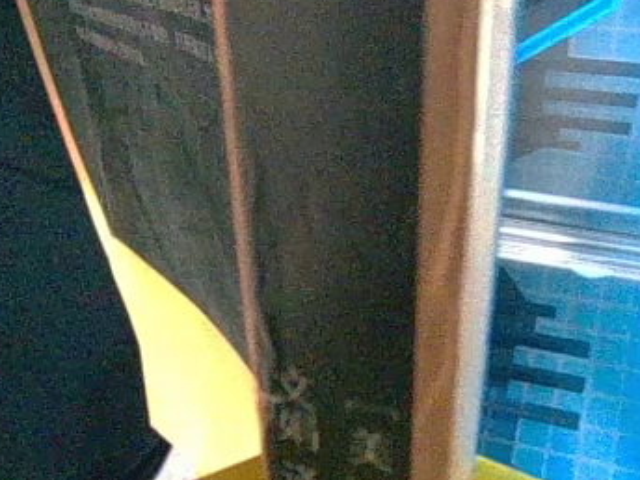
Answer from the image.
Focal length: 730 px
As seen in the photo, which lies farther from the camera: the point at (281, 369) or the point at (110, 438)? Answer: The point at (110, 438) sits farther back.
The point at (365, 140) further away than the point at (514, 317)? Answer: no
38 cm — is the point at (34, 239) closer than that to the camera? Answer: yes
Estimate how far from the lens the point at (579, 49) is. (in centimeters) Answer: Looks like 61.5 cm.
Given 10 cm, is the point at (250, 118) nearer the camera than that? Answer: yes
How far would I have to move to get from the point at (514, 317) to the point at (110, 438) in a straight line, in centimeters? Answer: It's about 63.6 cm.
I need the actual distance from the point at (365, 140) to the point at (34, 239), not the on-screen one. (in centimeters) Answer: I'd say 26.8 cm.
